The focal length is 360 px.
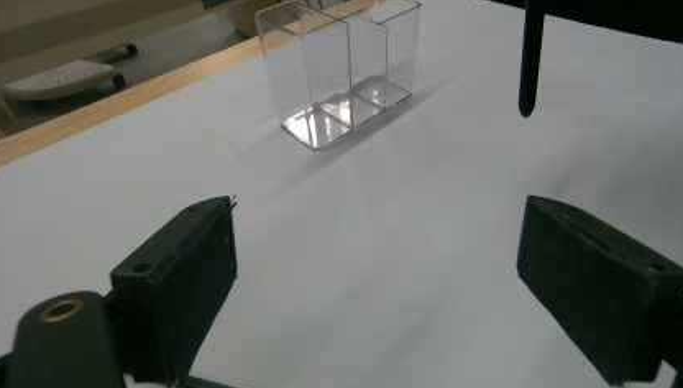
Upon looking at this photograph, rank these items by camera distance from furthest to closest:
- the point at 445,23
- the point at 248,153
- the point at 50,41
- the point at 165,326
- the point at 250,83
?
the point at 50,41, the point at 445,23, the point at 250,83, the point at 248,153, the point at 165,326

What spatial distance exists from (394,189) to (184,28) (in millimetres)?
2239

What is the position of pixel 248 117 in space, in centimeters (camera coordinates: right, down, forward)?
(-9.1, -7.5, 34.9)

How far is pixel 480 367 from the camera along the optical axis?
0.596 ft

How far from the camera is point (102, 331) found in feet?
0.174

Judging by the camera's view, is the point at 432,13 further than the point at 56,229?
Yes

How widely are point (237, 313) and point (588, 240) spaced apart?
189mm

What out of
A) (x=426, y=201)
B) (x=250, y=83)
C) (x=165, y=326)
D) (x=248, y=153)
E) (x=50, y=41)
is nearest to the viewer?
(x=165, y=326)

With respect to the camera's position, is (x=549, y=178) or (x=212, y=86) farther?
(x=212, y=86)

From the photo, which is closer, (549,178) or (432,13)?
(549,178)

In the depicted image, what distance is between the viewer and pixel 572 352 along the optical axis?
0.183m

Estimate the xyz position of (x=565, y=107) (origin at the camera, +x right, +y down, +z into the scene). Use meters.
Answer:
(0.207, -0.079, 0.327)

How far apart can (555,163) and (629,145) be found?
6.6 centimetres

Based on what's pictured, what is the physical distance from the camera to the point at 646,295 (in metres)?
0.060

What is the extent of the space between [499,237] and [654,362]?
177 millimetres

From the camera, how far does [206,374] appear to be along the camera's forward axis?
0.188m

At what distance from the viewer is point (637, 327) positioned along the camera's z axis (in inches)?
2.45

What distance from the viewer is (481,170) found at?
278 mm

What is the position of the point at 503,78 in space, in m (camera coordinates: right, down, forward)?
(0.167, -0.120, 0.368)

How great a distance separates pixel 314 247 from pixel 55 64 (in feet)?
4.502

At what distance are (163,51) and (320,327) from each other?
2.076 metres

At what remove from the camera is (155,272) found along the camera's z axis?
2.42 inches

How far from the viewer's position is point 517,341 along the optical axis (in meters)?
0.189
